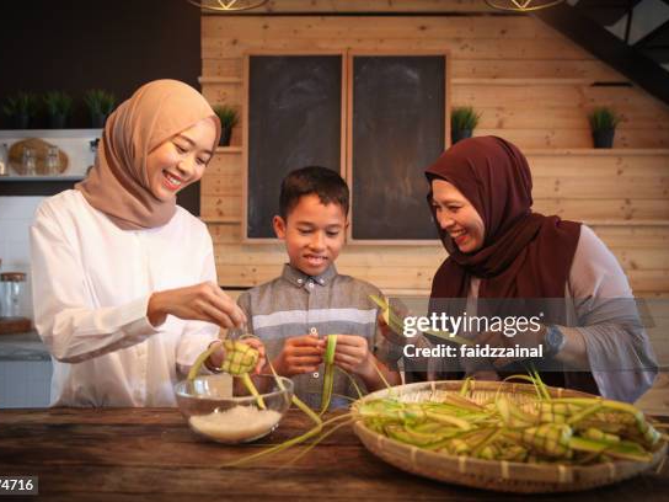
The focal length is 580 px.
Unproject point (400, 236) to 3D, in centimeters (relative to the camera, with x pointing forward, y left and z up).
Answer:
(376, -43, 9)

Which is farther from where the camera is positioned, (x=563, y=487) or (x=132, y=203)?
(x=132, y=203)

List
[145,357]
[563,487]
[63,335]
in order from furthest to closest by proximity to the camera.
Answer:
[145,357]
[63,335]
[563,487]

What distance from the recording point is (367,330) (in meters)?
1.93

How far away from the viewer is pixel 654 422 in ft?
3.51

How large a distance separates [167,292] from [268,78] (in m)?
2.69

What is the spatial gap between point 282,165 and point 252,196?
28 centimetres

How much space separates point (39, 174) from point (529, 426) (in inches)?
142

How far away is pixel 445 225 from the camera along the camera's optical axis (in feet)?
5.83

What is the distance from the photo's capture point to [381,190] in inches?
147

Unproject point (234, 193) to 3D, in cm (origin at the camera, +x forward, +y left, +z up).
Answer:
(386, 67, 38)

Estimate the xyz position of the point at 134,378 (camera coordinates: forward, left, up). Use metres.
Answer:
(1.73, 0.60, -0.38)

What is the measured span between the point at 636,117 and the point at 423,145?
4.76 feet

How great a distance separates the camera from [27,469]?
3.15ft

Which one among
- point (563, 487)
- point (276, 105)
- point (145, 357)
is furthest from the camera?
point (276, 105)

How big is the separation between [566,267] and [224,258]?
2619 millimetres

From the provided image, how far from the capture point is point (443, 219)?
5.85ft

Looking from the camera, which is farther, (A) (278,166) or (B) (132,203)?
(A) (278,166)

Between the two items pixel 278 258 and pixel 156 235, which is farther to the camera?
pixel 278 258

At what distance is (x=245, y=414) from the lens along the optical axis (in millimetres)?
1053

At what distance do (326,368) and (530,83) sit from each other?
3.07 meters

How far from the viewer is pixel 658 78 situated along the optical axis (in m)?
3.72

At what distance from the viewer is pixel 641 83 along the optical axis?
3796 mm
